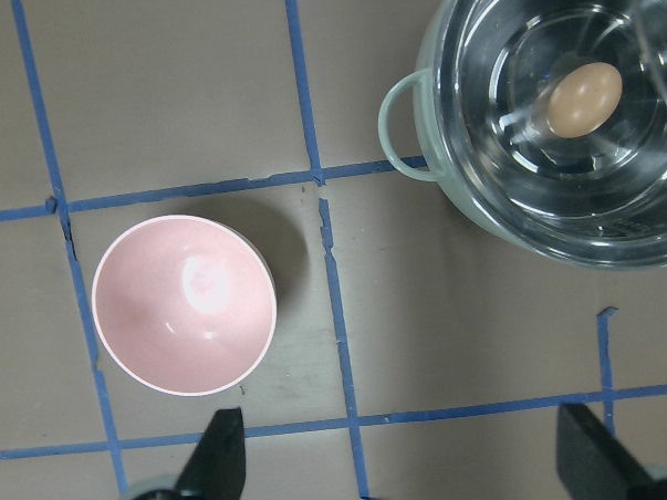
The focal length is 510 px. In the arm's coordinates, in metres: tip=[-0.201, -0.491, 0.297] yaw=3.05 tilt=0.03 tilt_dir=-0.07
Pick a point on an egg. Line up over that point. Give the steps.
Egg: pixel (586, 96)
Going straight down, the gripper lands at: (384, 261)
Gap right in the picture ≈ 0.144 m
Gap up in the picture ≈ 0.130 m
Picture right, in the arm's axes = (cos(yaw), sin(yaw)) = (cos(3.05), sin(3.05)) = (-0.996, 0.091)
Picture up, in the arm's axes = (-sin(yaw), cos(yaw)) = (-0.091, -0.996)
Move = gap right × picture right + gap up × picture up = 0.144 × (-0.996, 0.091) + 0.130 × (-0.091, -0.996) = (-0.155, -0.116) m
Goal = tip + move = (-0.201, -0.491) + (-0.155, -0.116) = (-0.356, -0.607) m
Distance to move = √((-0.155)² + (-0.116)²) = 0.194 m
Lined up to begin with (within 0.02 m)? 0.194 ≥ 0.02, so no
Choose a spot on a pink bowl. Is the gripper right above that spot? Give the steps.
Pink bowl: pixel (183, 294)
Going straight down, the gripper lands at: (384, 261)
Gap right in the picture ≈ -0.183 m
Gap up in the picture ≈ -0.027 m
Picture right, in the arm's axes = (cos(yaw), sin(yaw)) = (cos(3.05), sin(3.05)) = (-0.996, 0.091)
Picture up, in the arm's axes = (-sin(yaw), cos(yaw)) = (-0.091, -0.996)
Move = gap right × picture right + gap up × picture up = -0.183 × (-0.996, 0.091) + (-0.027) × (-0.091, -0.996) = (0.185, 0.010) m
Goal = tip + move = (-0.201, -0.491) + (0.185, 0.010) = (-0.016, -0.481) m
Distance to move = √(0.185² + 0.010²) = 0.185 m
Lined up (within 0.02 m)? 0.185 ≥ 0.02, so no
